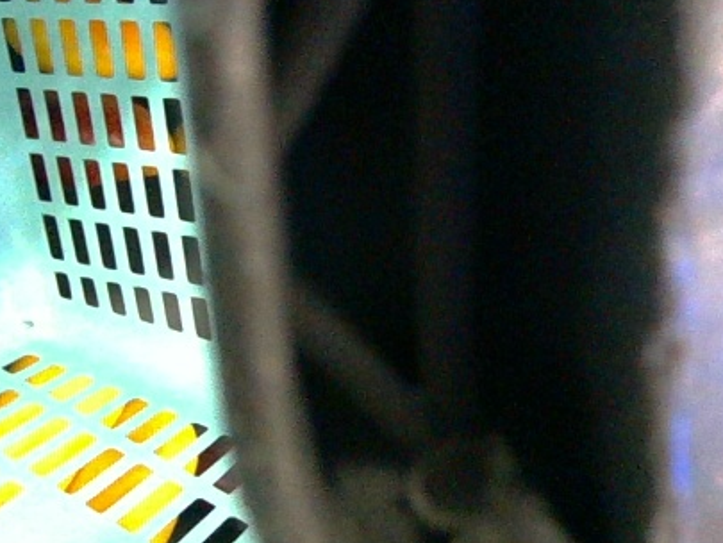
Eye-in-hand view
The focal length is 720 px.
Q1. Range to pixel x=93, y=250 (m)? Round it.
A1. Somewhere near 0.32 m.

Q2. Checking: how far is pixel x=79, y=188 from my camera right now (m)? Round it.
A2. The camera is 0.31 m from pixel x=79, y=188.

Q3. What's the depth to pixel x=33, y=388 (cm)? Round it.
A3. 32 cm from the camera.

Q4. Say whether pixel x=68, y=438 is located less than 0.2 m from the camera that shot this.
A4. No.

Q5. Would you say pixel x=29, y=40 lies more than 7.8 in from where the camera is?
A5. Yes.

